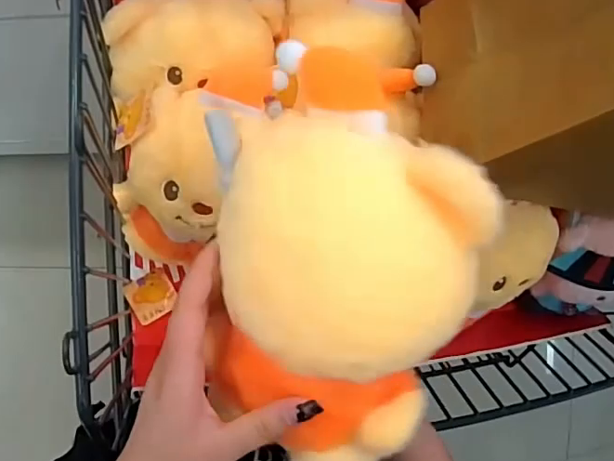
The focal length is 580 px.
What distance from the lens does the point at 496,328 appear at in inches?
25.00

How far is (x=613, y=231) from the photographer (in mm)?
537

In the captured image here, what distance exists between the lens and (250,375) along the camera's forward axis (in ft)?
0.951

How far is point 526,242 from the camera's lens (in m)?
0.502

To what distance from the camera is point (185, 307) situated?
28.9 centimetres

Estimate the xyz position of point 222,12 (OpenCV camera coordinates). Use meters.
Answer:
(-0.063, -0.176, 0.438)

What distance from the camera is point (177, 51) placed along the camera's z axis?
0.440 meters

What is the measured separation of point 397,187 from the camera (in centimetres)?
23.6

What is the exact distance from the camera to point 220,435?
26.3 cm

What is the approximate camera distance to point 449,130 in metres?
0.411
